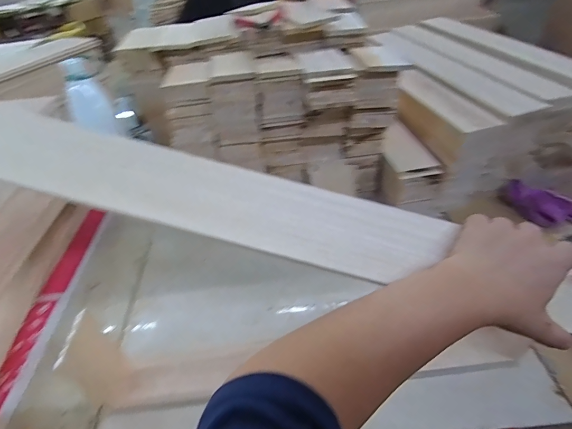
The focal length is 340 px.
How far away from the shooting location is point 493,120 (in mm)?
593

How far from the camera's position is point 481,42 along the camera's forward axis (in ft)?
2.678

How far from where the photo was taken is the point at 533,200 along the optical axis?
0.654 meters

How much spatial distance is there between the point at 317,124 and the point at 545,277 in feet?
1.368

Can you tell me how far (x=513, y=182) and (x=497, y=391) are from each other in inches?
15.33

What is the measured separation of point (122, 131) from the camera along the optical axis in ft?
2.138

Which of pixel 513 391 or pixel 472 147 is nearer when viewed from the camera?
pixel 513 391

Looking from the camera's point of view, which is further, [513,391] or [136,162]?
[513,391]

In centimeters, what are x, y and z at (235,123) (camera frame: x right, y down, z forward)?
(-8.8, -15.7, 58.1)

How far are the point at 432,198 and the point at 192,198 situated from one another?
494 mm

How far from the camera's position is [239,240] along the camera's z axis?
29.1 centimetres

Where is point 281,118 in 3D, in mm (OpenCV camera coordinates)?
(-8, -166, 584)

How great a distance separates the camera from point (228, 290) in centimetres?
58.8

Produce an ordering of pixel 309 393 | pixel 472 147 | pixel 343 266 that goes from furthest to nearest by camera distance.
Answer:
pixel 472 147
pixel 343 266
pixel 309 393

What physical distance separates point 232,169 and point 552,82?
2.072ft

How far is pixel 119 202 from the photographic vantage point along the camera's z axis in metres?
0.288

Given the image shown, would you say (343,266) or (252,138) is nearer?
(343,266)

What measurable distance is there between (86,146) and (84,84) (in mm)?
396

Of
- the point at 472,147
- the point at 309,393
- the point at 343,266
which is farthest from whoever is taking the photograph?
the point at 472,147

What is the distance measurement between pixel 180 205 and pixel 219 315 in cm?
32.0

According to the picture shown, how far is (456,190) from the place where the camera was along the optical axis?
0.649 metres

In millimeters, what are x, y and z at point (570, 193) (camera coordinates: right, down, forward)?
(599, -45, 739)

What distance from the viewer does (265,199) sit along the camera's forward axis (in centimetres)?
31.0
